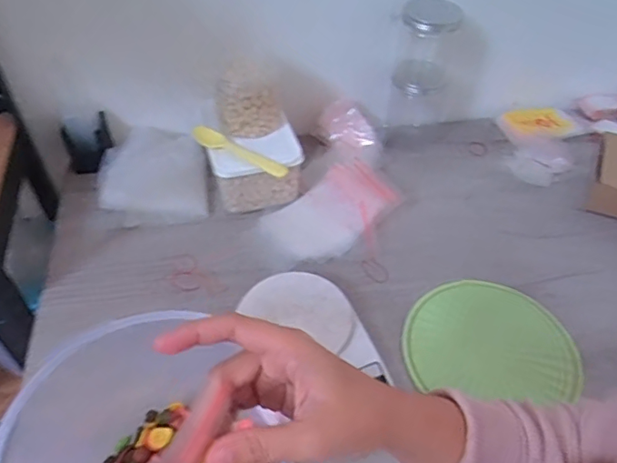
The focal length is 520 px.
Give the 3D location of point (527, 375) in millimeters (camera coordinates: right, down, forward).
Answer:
(261, 171, 605)

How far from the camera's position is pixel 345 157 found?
2.740ft

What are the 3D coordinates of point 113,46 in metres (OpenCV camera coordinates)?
(-0.290, -0.275, 0.783)

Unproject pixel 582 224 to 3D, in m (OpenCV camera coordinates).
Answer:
(0.435, -0.011, 0.799)

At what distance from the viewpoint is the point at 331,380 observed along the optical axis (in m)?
0.264

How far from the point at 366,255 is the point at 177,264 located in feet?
0.869

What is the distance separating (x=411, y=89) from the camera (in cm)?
91.4

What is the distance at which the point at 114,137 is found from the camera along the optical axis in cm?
87.6

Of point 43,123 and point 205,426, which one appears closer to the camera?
point 205,426

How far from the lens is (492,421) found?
311 mm

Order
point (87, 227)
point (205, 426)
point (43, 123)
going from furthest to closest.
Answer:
point (43, 123)
point (87, 227)
point (205, 426)

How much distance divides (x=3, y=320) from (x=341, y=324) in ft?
1.434

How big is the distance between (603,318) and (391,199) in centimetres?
32.8

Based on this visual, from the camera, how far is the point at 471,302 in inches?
26.87

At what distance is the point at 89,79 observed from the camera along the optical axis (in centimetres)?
82.0

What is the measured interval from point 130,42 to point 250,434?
69.0cm

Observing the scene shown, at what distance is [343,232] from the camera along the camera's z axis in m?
0.746

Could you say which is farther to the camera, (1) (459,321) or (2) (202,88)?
(2) (202,88)

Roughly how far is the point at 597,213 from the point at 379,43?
0.457m

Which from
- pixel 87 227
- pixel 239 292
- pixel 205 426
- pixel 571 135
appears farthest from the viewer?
pixel 571 135

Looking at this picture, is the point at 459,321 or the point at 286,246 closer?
the point at 459,321

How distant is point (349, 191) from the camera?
0.784 meters

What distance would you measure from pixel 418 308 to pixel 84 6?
24.67 inches
